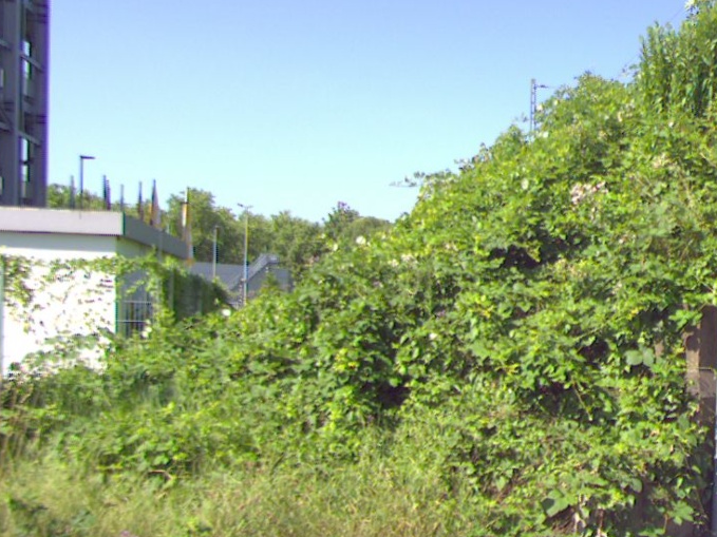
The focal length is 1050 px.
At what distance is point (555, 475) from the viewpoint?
19.7 ft

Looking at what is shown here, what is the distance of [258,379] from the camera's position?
8199 mm

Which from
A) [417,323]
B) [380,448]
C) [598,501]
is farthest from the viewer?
[417,323]

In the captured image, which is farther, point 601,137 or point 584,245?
point 601,137

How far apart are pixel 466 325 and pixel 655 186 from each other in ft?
6.09

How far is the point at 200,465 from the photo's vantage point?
6978mm

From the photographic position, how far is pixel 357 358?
25.6 feet

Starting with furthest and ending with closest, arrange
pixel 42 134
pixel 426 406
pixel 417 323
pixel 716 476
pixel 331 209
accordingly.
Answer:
pixel 42 134, pixel 331 209, pixel 417 323, pixel 426 406, pixel 716 476

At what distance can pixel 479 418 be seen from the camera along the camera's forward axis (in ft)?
21.5

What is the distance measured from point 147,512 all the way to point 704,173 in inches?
190

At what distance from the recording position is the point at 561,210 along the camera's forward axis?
850 cm

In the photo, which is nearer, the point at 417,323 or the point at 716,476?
the point at 716,476

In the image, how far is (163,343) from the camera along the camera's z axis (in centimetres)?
1034

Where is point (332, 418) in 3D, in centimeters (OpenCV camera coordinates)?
(-17, 101, 744)

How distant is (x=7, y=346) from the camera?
41.1 ft

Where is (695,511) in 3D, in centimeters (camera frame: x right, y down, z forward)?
(213, 148, 633)

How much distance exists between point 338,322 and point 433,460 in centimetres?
148

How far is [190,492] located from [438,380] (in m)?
2.12

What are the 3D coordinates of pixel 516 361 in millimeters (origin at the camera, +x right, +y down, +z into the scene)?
(1126, 625, 7356)

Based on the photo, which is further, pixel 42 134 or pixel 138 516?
pixel 42 134

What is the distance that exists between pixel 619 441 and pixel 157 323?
7.30 m

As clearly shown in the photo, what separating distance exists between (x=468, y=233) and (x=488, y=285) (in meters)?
0.78

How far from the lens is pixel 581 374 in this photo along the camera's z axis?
673cm
